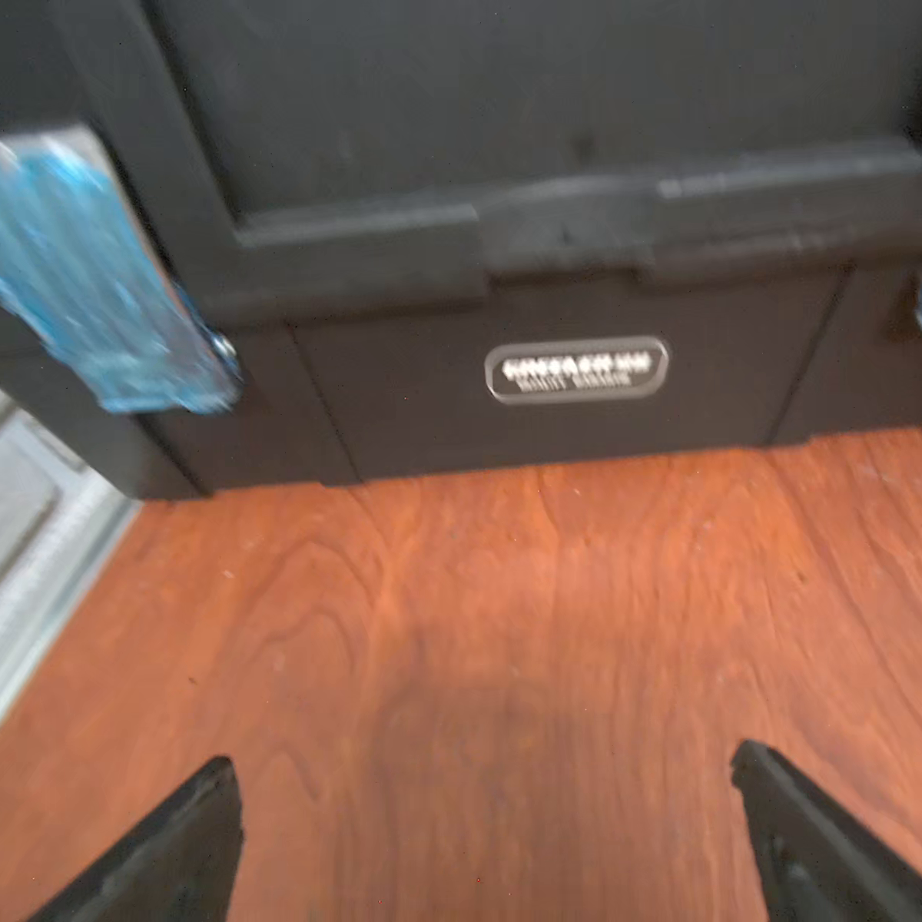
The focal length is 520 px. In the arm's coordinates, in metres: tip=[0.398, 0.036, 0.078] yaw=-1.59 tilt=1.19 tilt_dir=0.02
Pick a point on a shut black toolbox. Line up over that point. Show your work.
Shut black toolbox: at (568, 239)
Spot straight below the gripper: (527, 827)
Gap right in the picture ≈ 0.022 m
Gap up in the picture ≈ 0.103 m
Picture right, in the arm's axes = (cos(yaw), sin(yaw)) = (cos(-1.59), sin(-1.59)) = (-0.019, -1.000)
Picture up, in the arm's axes = (-sin(yaw), cos(yaw)) = (1.000, -0.019)
Move = gap right × picture right + gap up × picture up = 0.022 × (-0.019, -1.000) + 0.103 × (1.000, -0.019) = (0.103, -0.024) m
Target = tip + move = (0.398, 0.036) + (0.103, -0.024) = (0.501, 0.012) m
Length of the move = √(0.103² + (-0.024)²) = 0.106 m
Already lined up (within 0.02 m)? 0.106 ≥ 0.02, so no
